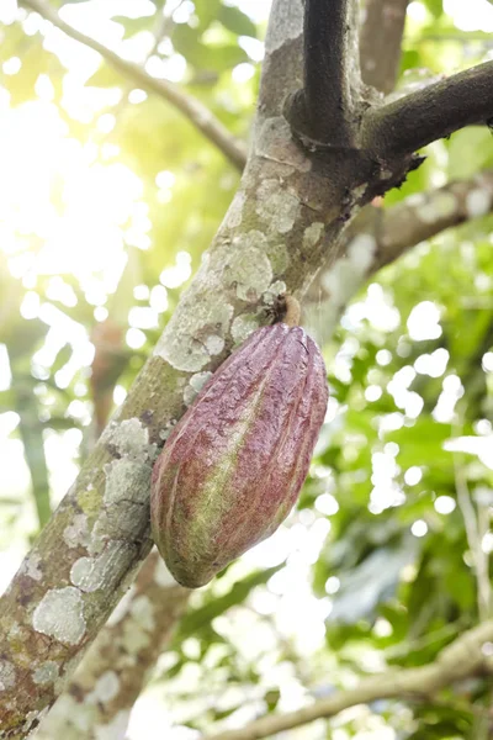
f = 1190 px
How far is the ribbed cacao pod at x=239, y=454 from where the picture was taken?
72.4 centimetres
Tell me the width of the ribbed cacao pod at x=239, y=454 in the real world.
8.4 centimetres
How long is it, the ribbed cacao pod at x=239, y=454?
17.0 centimetres
